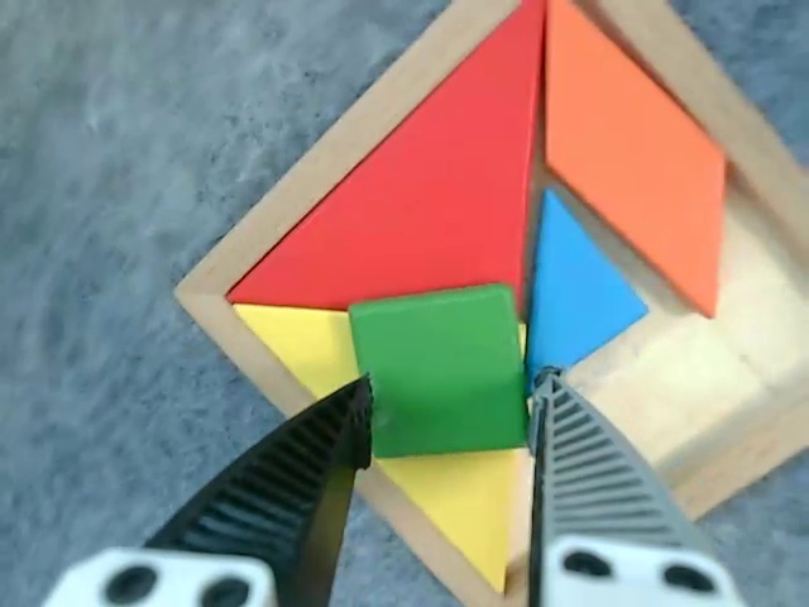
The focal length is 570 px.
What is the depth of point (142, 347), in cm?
14.8
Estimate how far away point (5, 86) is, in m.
0.138
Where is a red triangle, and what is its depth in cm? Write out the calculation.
Position in the image: (427, 215)
Opposite edges: (381, 144), (521, 286)
Size in pixels = √((521 - 381)² + (286 - 144)²) = 199 px
Physical size ≈ 4.2 cm
Distance from the camera = focal length · physical size / size in pixels = 570 · 4.2 / 199 = 12.0 cm
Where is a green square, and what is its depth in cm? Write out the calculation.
Position in the image: (439, 353)
Opposite edges: (430, 294), (451, 452)
Size in pixels = √((451 - 430)² + (452 - 294)²) = 159 px
Physical size ≈ 3.5 cm
Distance from the camera = focal length · physical size / size in pixels = 570 · 3.5 / 159 = 12.5 cm
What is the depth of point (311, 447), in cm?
10.1
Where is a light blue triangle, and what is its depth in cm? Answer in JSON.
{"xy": [585, 304], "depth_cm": 12.1}
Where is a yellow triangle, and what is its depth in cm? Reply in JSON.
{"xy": [462, 490], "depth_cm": 13.4}
